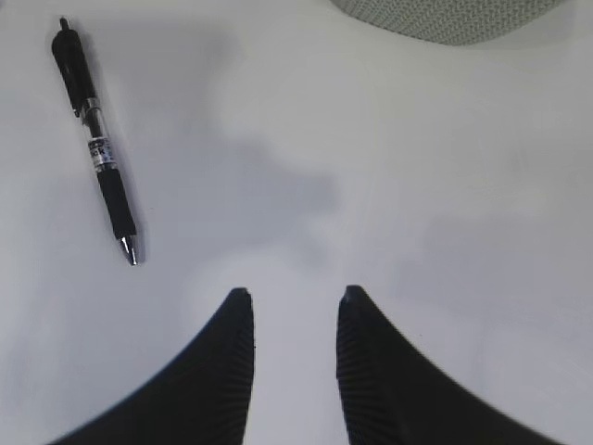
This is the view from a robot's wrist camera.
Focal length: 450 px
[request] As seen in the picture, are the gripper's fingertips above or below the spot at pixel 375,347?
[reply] Above.
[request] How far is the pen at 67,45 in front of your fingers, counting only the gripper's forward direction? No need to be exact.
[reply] 18 centimeters.
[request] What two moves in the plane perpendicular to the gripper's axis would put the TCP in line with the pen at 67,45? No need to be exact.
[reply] Left: 12 centimeters; up: 5 centimeters.
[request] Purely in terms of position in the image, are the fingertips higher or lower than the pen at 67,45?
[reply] Lower.
